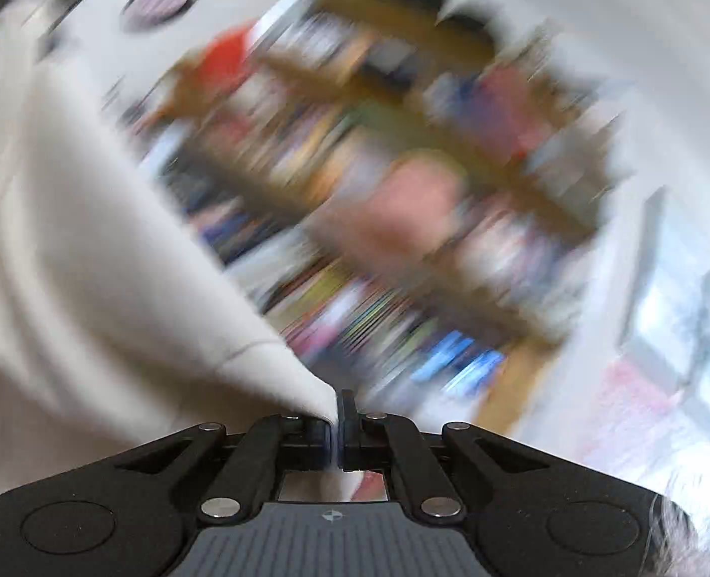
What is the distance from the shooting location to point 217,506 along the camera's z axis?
0.053 meters

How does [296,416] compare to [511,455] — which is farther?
[296,416]

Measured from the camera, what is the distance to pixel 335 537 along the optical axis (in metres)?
0.048

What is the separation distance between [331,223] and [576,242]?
0.619 metres

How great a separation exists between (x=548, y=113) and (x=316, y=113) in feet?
1.873

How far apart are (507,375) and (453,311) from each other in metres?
0.170

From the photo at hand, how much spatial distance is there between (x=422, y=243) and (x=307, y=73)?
46.3 centimetres

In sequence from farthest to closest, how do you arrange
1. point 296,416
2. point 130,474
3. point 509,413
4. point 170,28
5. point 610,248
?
1. point 170,28
2. point 610,248
3. point 509,413
4. point 296,416
5. point 130,474

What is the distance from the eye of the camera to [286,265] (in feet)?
2.092

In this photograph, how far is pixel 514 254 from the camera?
721mm

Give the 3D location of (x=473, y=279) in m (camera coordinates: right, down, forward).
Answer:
(0.231, -0.019, 0.706)

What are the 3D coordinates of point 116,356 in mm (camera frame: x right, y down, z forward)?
(-85, 23, 112)

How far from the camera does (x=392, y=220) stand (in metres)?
0.684

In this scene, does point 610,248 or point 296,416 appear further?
point 610,248

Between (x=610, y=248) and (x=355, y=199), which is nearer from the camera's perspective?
(x=355, y=199)

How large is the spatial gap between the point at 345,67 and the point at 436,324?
60.2 cm

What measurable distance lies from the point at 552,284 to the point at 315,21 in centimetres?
86.6

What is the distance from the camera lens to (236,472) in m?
0.064

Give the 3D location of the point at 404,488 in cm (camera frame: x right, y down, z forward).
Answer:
(1.0, 3.6, 6.1)

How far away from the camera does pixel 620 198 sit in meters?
0.819

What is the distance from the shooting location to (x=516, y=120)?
2.524 feet

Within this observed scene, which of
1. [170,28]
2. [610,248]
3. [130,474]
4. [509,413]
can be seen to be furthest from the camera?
[170,28]

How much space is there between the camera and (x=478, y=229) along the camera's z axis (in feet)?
2.386
